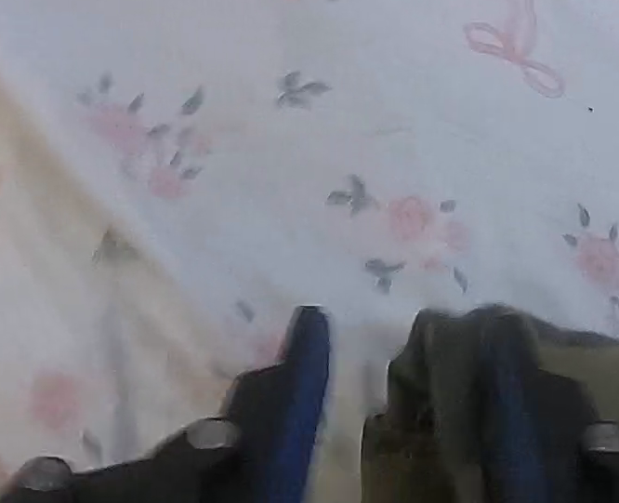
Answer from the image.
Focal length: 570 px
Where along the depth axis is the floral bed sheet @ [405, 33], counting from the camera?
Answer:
Depth: 218 millimetres.
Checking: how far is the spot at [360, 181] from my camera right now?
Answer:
203 millimetres, roughly.
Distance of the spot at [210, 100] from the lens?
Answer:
Approximately 206 millimetres.
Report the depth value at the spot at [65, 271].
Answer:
About 185 millimetres from the camera.
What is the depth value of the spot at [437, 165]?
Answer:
The camera is 206 millimetres from the spot at [437, 165].
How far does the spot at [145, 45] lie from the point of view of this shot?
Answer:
I'd say 207 millimetres.
